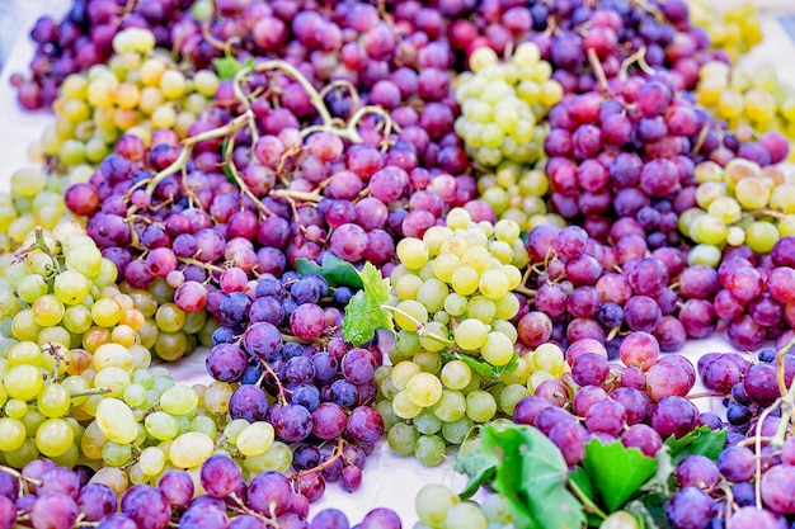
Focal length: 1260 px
Question: the dark purple grape bunch at [300, 377] how wide
Answer: Approx. 3.6 inches.

Question: Which would the camera see as farther away: the dark purple grape bunch at [300, 377] or the grape vine stem at [187, 154]?
Answer: The grape vine stem.

Question: Please give distance of the green leaf at [367, 308] from the grape vine stem at [187, 154].
Answer: Approx. 7.9 inches.

